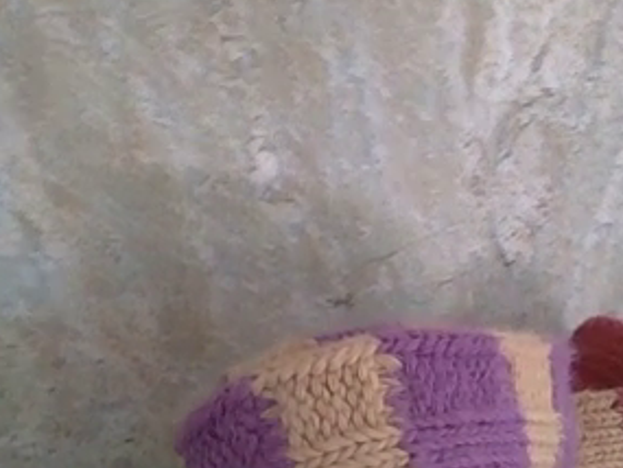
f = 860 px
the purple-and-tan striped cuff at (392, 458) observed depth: 7.2 centimeters
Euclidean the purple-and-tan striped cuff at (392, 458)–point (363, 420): 0.4 centimeters
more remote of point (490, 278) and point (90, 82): point (490, 278)
